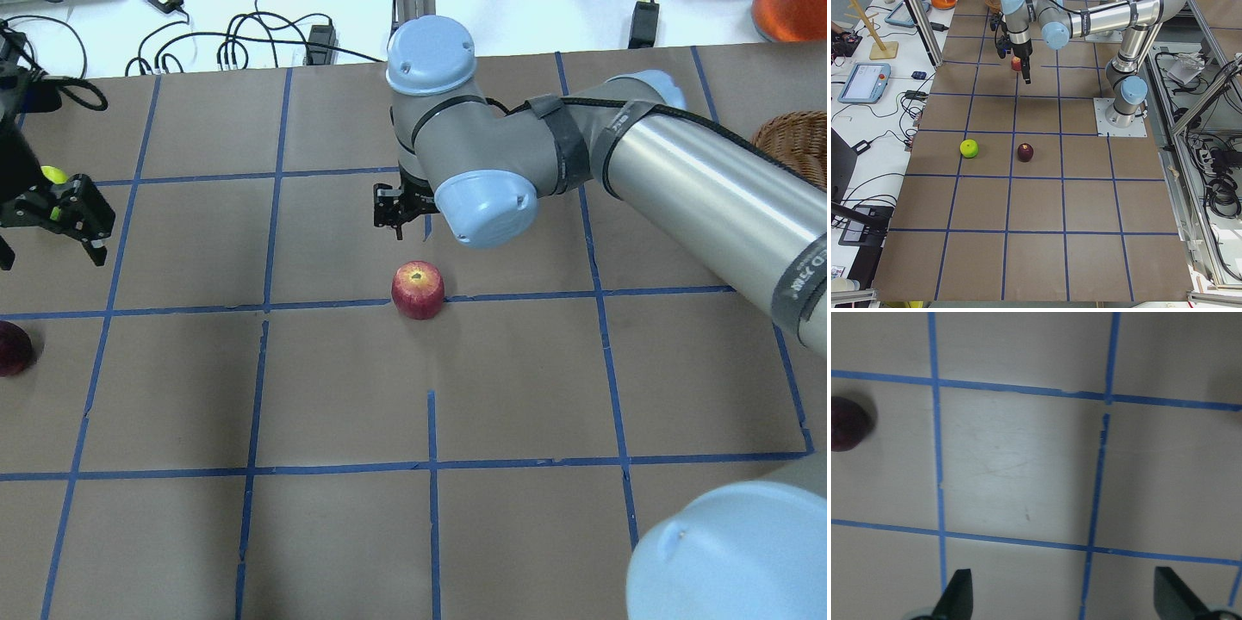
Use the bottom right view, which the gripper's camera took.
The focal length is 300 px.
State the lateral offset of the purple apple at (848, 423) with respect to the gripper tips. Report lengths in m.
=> 0.264m left
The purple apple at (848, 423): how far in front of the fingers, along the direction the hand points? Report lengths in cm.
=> Around 24.0cm
